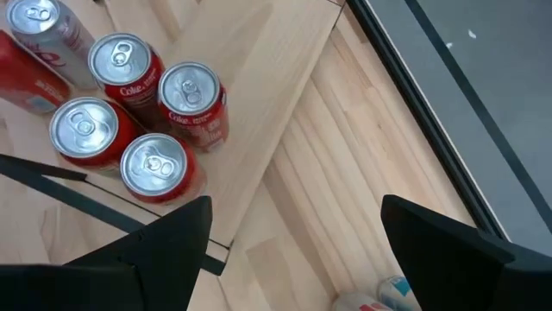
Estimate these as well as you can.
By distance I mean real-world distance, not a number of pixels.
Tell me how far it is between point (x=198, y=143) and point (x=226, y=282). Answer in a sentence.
Taking depth into account, point (x=198, y=143) and point (x=226, y=282) are 19.5 centimetres apart.
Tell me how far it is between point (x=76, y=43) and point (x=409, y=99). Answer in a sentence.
Taking depth into account, point (x=76, y=43) and point (x=409, y=99) are 48.1 centimetres apart.
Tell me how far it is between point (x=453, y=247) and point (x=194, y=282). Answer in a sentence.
Taking depth into account, point (x=453, y=247) and point (x=194, y=282) are 7.5 centimetres apart.
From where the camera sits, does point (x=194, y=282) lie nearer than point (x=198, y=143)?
Yes.
